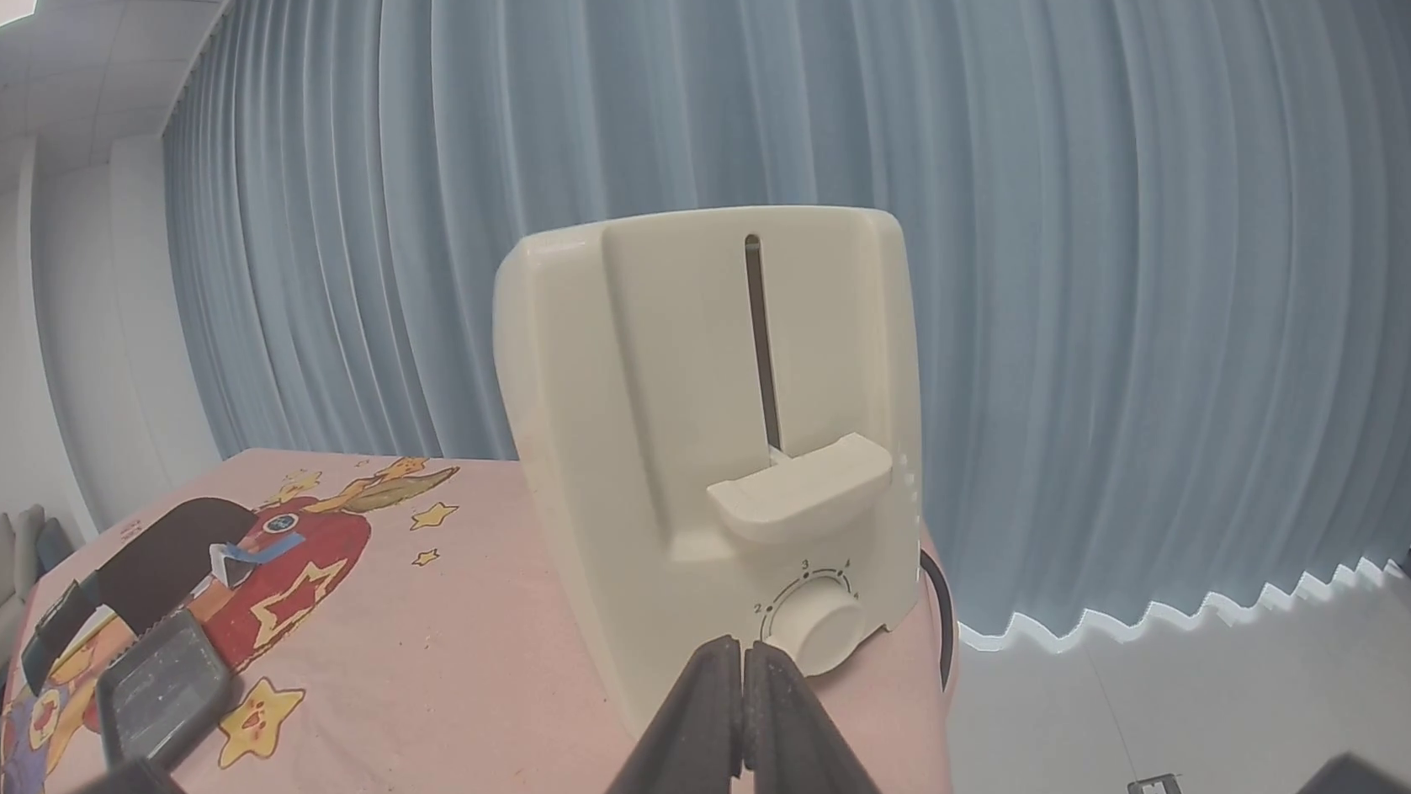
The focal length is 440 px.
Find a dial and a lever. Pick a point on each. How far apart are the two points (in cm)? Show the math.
Dial: pixel (818, 624), depth: about 12.0 cm
Lever: pixel (798, 490), depth: about 10.7 cm
Offset in the image plane: about 4.3 cm
Depth offset = 12.0 - 10.7 = 1.3 cm
Total distance = sqrt(offset in the image plane^2 + depth offset^2) = sqrt(4.3^2 + 1.3^2) = 4.5 cm
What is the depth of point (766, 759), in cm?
5.8
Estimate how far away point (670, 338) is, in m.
0.10
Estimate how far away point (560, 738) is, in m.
0.13
